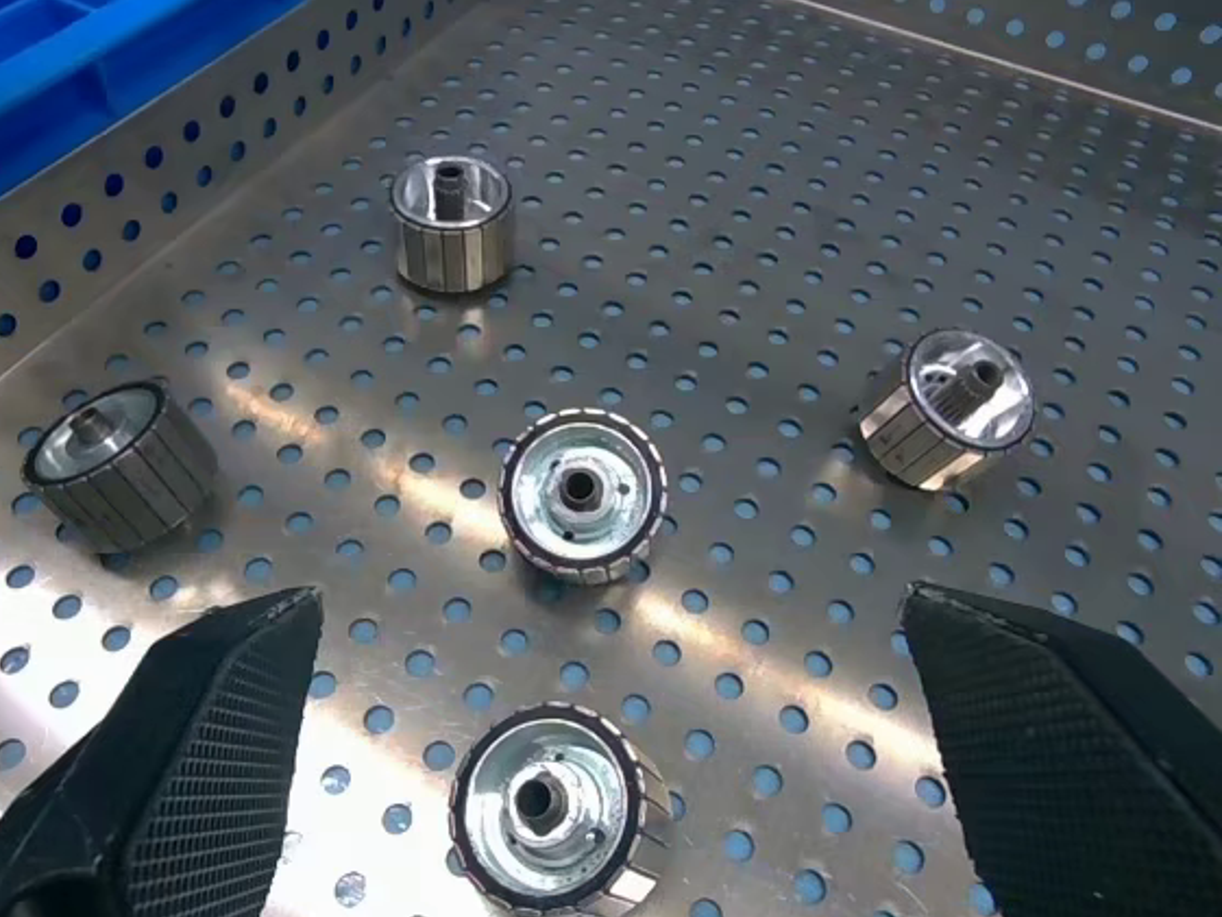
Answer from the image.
the metal roller at (120, 469) est. width:
37 mm
estimated depth of the metal roller at (120, 469):
197 mm
